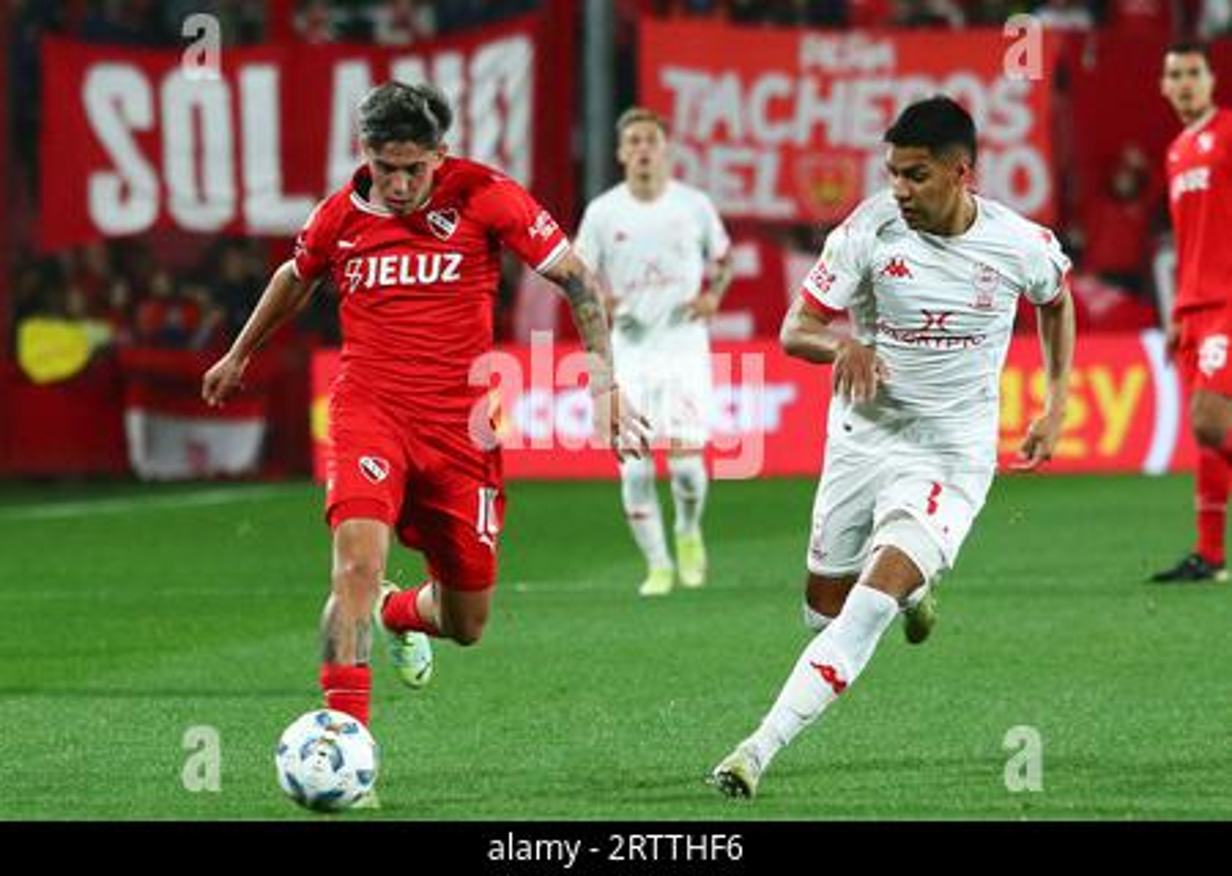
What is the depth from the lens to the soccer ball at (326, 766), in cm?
747.3
